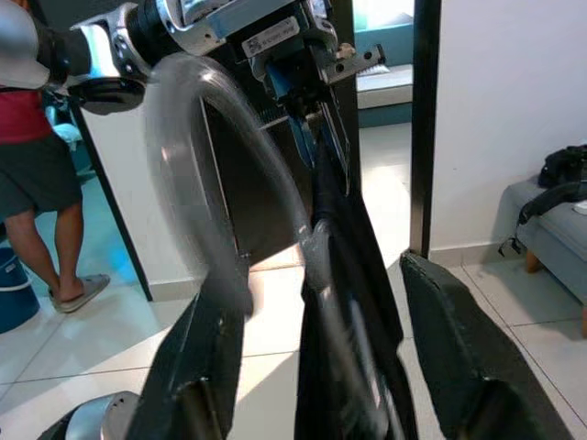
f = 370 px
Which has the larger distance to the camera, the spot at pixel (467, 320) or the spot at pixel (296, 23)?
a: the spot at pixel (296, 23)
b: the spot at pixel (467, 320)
a: the spot at pixel (296, 23)
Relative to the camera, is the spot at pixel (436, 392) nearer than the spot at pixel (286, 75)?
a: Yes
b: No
a: Yes
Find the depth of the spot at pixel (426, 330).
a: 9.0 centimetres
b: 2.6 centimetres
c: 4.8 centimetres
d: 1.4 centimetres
a: 9.0 centimetres
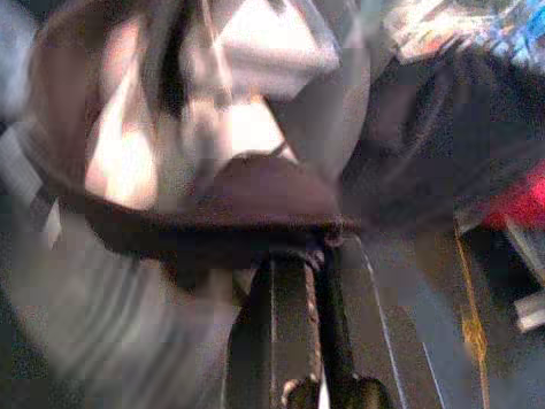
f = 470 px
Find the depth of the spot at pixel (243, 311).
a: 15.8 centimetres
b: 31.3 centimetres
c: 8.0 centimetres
c: 8.0 centimetres
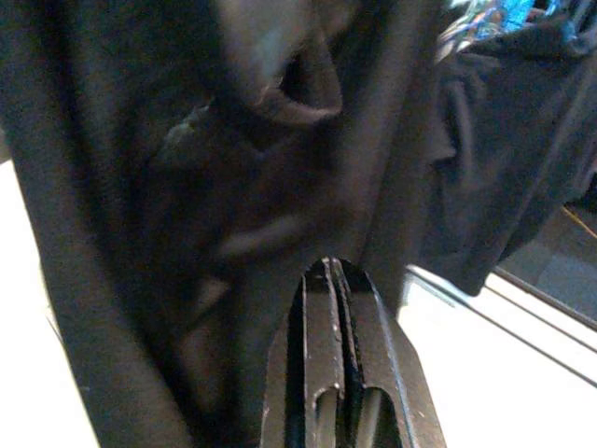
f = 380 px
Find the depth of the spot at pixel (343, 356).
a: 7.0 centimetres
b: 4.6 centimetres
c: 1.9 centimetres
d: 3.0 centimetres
a: 7.0 centimetres
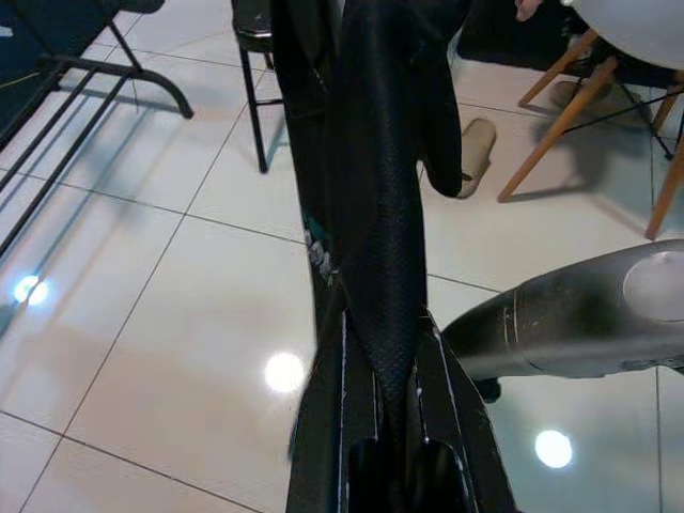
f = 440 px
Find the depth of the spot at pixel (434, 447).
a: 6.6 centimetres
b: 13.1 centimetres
a: 6.6 centimetres
